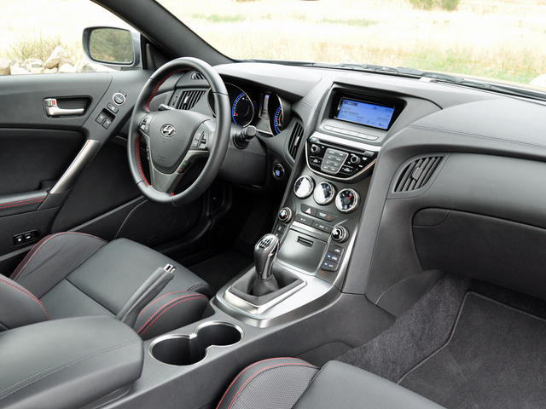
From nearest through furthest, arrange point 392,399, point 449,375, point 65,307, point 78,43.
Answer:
point 392,399 → point 65,307 → point 449,375 → point 78,43

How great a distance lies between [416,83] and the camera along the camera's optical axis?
5.56 feet

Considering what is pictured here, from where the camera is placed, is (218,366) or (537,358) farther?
(537,358)

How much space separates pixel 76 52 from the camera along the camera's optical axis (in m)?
2.26

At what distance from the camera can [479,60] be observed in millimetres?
1715

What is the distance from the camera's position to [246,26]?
90.0 inches

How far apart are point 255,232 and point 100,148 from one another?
91cm

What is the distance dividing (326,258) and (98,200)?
1122 millimetres

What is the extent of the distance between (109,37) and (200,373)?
5.74 ft

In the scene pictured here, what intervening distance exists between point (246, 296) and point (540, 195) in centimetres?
86

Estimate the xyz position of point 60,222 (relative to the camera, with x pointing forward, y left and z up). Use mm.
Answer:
(2043, 883, -76)

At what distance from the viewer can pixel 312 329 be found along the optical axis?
1.48 metres

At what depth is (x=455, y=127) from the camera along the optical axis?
4.78 ft

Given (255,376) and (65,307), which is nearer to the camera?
(255,376)

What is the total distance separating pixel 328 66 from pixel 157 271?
1319 mm

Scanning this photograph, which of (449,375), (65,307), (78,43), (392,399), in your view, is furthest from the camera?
(78,43)

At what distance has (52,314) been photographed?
4.91ft

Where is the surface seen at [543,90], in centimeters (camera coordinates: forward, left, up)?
(158, -87, 37)

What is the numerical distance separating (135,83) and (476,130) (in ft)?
4.88

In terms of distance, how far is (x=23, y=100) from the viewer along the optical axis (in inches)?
73.5

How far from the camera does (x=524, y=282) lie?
5.05 feet

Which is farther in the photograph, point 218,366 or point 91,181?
point 91,181

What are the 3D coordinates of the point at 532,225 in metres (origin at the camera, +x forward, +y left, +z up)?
(1.36, -0.72, -0.06)
